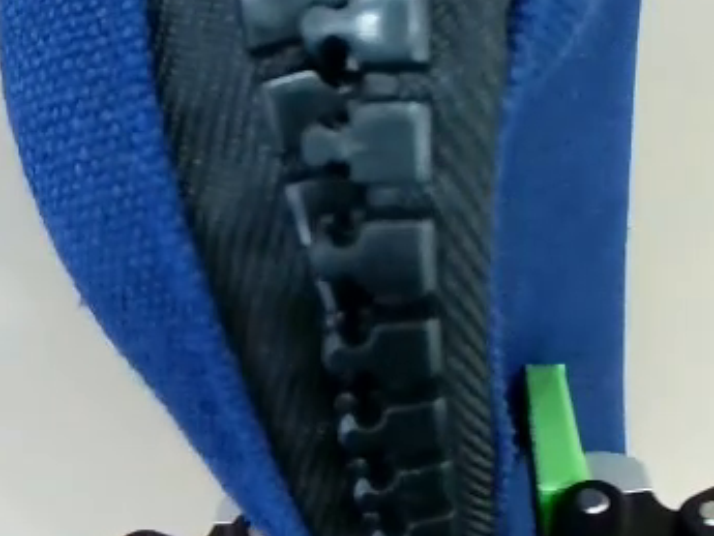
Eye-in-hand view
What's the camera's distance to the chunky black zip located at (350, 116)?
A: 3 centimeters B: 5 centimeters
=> B
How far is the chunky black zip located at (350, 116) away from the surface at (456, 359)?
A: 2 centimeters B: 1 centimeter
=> A
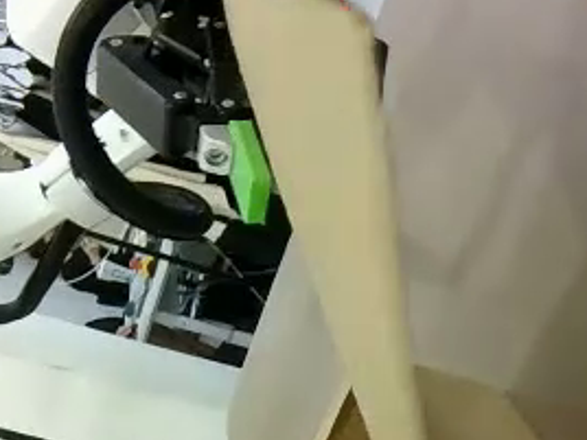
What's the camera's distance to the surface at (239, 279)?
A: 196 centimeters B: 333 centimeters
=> B
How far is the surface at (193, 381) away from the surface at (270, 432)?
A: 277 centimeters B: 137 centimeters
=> B
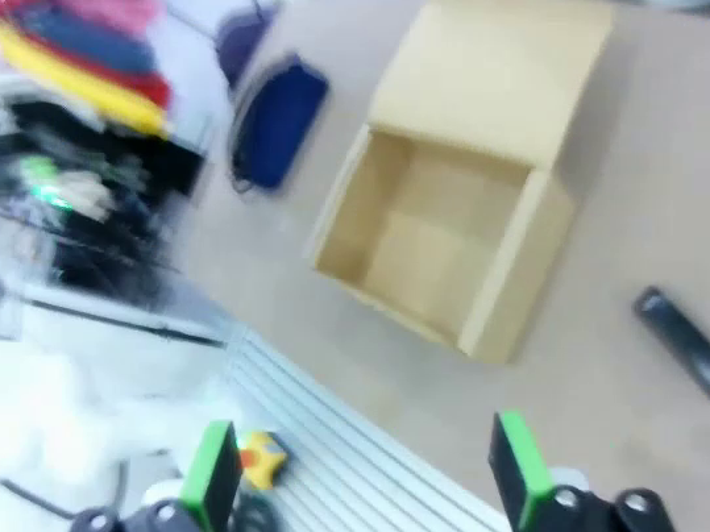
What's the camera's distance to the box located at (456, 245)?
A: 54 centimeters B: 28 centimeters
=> A
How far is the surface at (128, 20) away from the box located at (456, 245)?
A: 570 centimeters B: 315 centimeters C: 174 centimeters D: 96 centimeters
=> C
